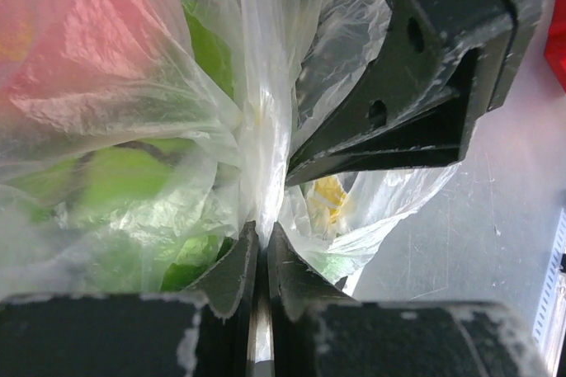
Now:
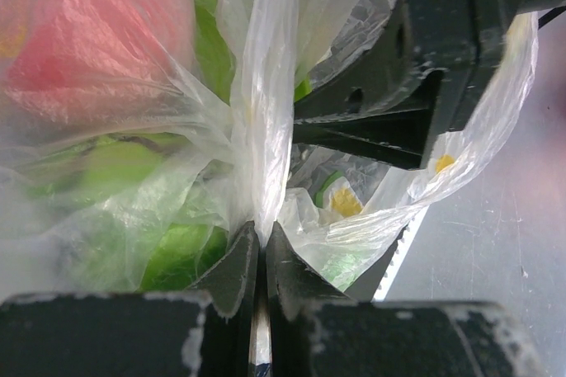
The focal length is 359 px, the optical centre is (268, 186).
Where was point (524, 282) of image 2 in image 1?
[497, 240]
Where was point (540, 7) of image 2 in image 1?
out of view
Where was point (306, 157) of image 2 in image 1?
hidden
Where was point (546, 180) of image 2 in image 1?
[517, 138]
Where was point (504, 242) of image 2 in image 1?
[478, 203]
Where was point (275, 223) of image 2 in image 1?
moved
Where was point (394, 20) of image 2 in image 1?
moved
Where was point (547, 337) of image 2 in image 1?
[518, 290]
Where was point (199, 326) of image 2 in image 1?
on the gripper
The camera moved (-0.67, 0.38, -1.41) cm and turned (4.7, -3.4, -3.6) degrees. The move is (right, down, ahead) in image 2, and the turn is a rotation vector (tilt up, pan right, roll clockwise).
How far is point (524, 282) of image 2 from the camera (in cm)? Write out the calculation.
Match in image 1: (497, 240)
Lens distortion: small
Without the rotation = (497, 240) rotated by (-4.7, 3.4, 3.6) degrees = (528, 289)
Parallax in y = 289 - 282 = 7 px, too small to triangulate
Estimated depth: about 39.1 cm
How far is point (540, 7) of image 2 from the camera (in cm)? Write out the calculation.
Match in image 1: out of view, so can't triangulate
Estimated depth: about 11.4 cm
